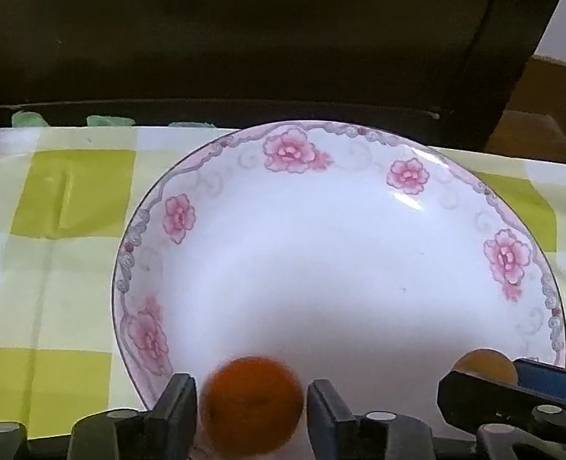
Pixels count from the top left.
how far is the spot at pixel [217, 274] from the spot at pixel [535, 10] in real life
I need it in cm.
They're about 26 cm apart.
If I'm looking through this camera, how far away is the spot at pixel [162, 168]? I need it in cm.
Estimated at 27 cm.
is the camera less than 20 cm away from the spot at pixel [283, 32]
no
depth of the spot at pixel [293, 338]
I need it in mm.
Depth: 216 mm.
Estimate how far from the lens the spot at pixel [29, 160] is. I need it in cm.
About 26 cm.
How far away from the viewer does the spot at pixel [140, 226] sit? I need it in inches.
Maybe 8 in.
